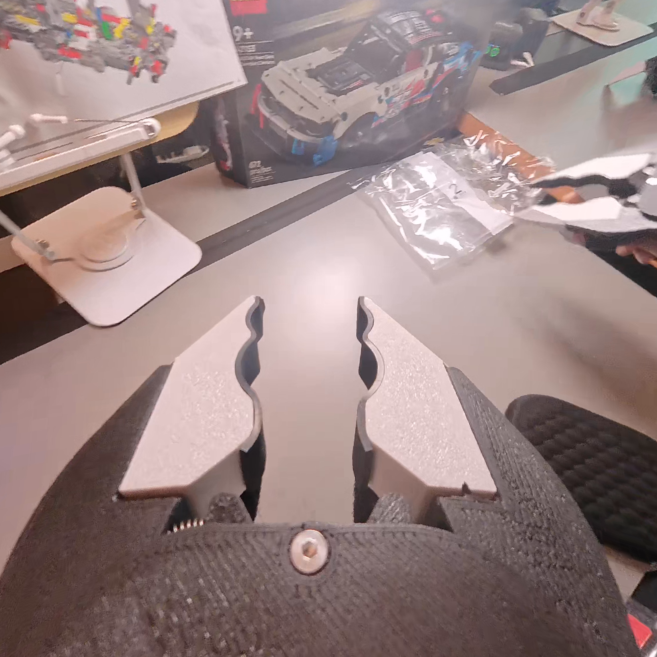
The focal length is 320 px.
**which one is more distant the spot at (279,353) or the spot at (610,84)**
spot at (610,84)

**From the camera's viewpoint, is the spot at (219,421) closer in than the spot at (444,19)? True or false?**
True

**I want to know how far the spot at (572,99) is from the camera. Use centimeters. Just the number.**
64.4

